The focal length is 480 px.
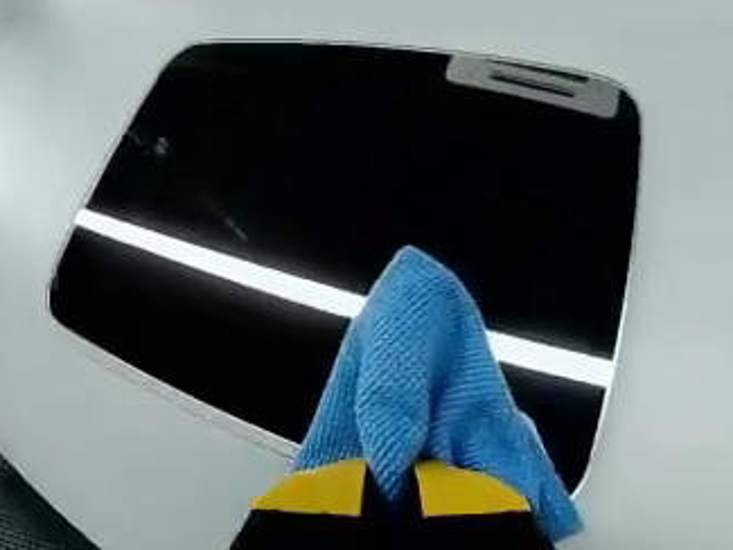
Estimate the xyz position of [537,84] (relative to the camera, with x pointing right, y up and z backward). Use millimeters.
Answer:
(68, 74, -168)

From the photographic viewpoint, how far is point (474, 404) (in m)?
0.11

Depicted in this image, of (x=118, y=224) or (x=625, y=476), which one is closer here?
(x=625, y=476)

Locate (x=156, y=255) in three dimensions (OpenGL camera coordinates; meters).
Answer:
(-0.084, 0.007, -0.178)

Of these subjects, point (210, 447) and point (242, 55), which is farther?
point (242, 55)

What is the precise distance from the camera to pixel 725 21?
165 millimetres

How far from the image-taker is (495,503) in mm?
86

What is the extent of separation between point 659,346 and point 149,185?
0.21 metres

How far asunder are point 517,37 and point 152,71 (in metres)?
0.19

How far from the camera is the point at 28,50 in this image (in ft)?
0.96

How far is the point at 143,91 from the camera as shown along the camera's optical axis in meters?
0.22

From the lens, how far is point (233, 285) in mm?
166

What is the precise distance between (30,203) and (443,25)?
9.39 inches

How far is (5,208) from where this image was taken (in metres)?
0.22

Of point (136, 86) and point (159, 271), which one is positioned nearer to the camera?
point (159, 271)

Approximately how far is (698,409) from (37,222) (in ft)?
1.00

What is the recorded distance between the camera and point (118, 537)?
14.6cm

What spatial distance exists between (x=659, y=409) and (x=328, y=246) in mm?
124

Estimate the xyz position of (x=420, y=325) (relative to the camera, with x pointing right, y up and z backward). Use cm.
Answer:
(1.3, -1.2, -11.1)

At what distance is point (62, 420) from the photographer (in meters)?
0.17

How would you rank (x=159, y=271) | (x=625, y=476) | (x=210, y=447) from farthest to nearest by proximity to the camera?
(x=159, y=271) > (x=210, y=447) > (x=625, y=476)

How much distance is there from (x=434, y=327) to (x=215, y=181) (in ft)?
0.39

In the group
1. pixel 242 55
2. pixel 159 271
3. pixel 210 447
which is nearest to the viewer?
pixel 210 447
